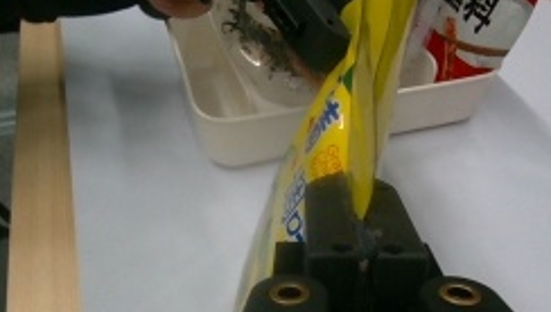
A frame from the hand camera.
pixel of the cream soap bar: No cream soap bar visible
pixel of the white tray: (249, 132)
